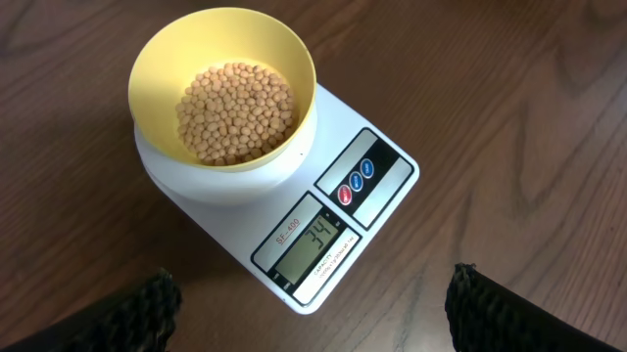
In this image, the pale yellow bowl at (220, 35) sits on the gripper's left.
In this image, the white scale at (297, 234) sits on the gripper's left.
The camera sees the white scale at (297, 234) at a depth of 0.239 metres.
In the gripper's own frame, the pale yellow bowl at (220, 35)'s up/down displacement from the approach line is 0.063 metres up.
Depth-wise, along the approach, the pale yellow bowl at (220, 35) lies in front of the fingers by 0.186 metres.
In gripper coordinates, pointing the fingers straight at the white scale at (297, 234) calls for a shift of 0.014 metres left and 0.072 metres down.
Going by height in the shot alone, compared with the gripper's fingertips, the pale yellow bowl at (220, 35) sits higher.
